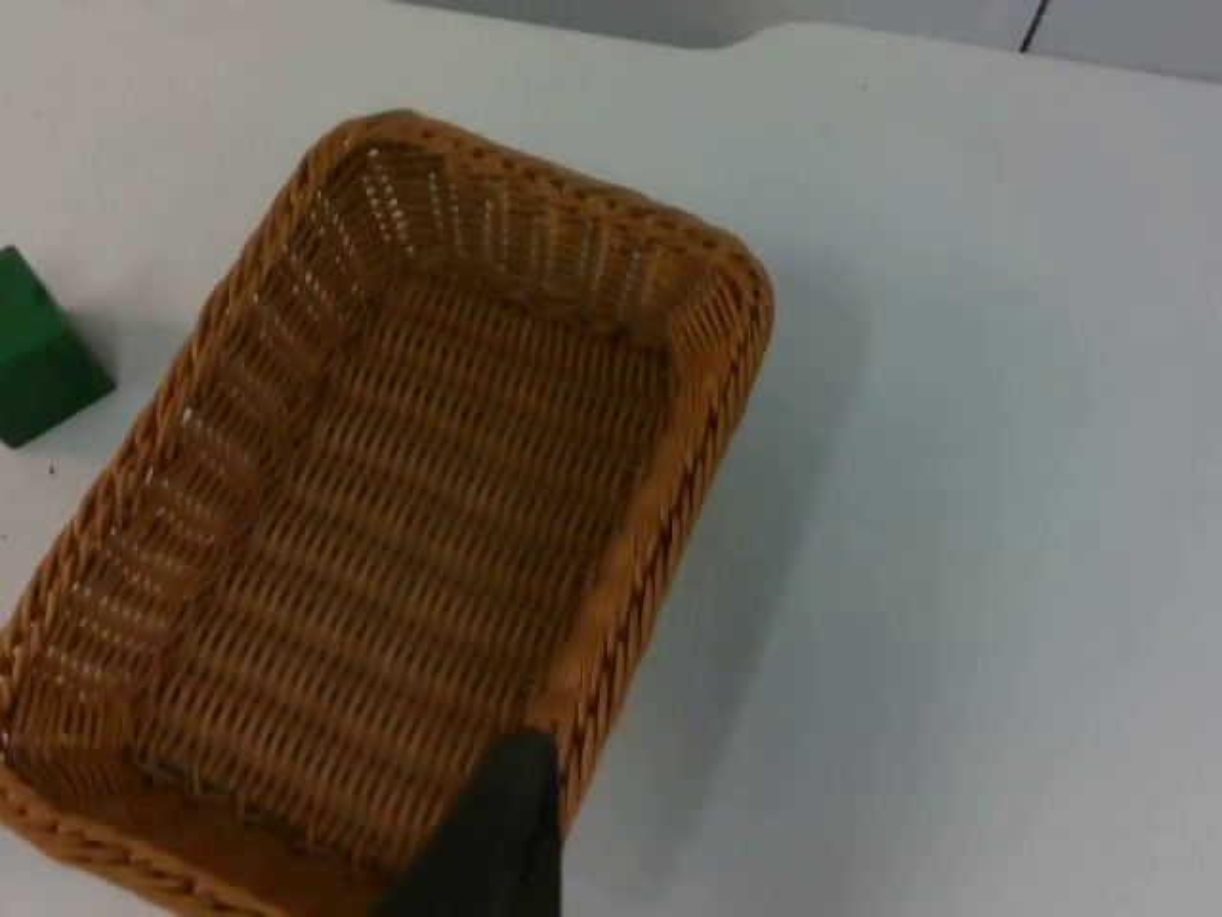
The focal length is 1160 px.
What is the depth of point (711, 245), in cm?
44.8
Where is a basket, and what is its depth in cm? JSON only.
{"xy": [379, 539], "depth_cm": 45.8}
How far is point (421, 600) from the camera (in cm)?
44.9
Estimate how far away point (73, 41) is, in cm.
56.6
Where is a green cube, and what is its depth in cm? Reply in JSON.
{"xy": [52, 377], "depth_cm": 46.1}
